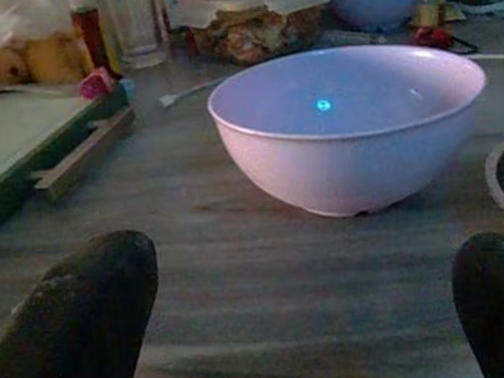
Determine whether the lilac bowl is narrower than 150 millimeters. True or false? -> True
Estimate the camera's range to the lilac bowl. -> Roughly 310 millimeters
